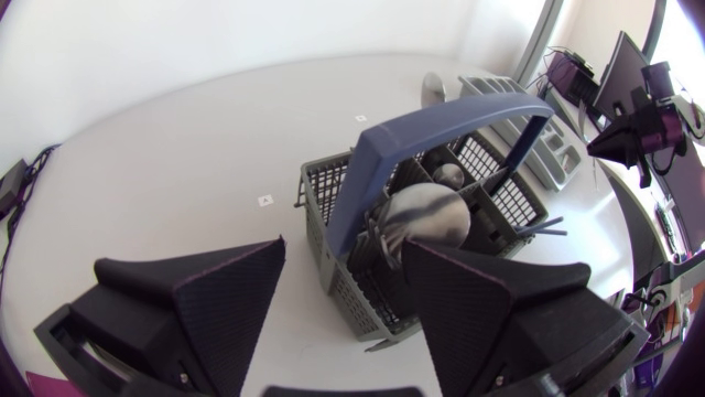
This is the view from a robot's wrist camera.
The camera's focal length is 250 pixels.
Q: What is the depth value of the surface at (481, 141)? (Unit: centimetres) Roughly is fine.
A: 26 cm
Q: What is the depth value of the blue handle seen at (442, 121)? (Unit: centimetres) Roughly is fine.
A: 10 cm
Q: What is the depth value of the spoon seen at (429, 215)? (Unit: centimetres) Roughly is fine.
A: 12 cm
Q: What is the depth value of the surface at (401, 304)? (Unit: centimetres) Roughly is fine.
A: 21 cm
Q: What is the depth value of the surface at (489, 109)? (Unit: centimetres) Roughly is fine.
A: 11 cm
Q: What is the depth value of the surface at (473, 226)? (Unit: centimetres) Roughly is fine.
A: 23 cm
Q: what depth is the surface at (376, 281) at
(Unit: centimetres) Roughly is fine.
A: 24 cm
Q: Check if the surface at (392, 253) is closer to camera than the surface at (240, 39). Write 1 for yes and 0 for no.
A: 1
